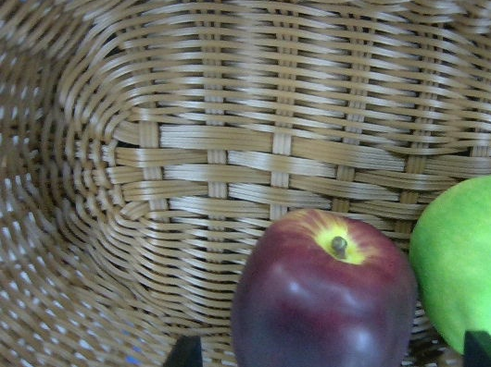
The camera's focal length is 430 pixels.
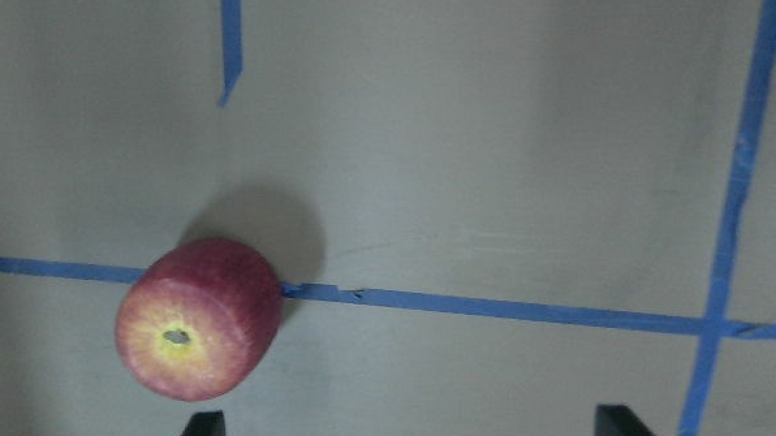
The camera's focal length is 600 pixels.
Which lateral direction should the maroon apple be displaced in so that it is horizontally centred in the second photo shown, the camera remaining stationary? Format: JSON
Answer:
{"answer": "right"}
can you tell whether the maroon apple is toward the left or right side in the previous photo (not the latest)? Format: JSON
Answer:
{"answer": "right"}
